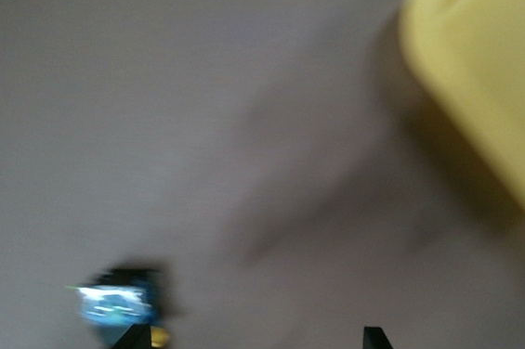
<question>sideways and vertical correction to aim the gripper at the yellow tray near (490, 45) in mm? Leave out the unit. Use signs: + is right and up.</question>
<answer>(+127, +144)</answer>
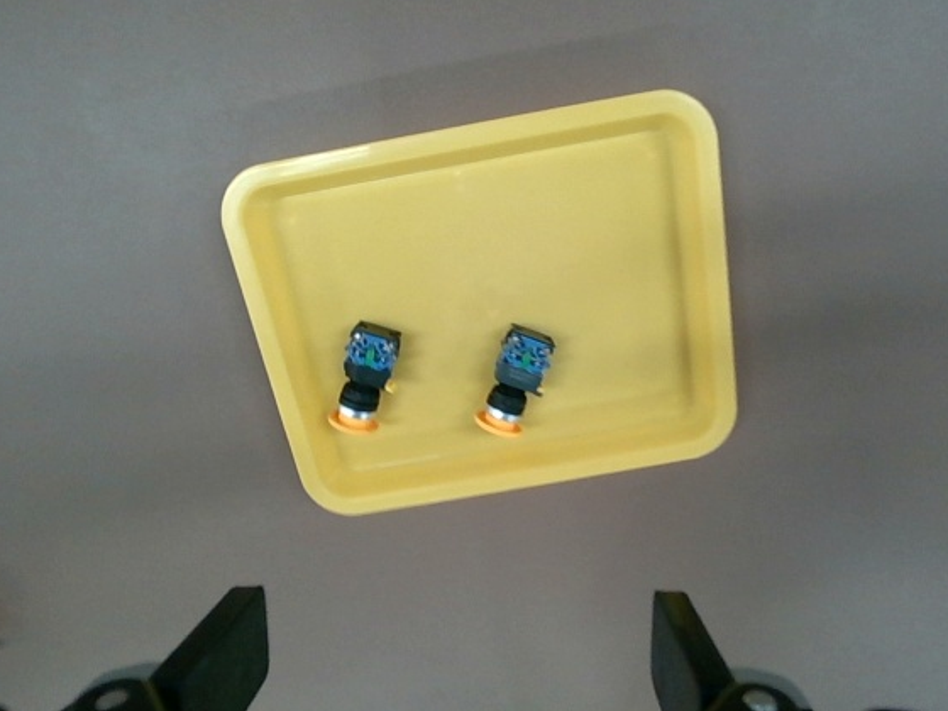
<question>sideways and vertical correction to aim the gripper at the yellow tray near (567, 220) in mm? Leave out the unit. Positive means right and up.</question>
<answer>(+55, +128)</answer>
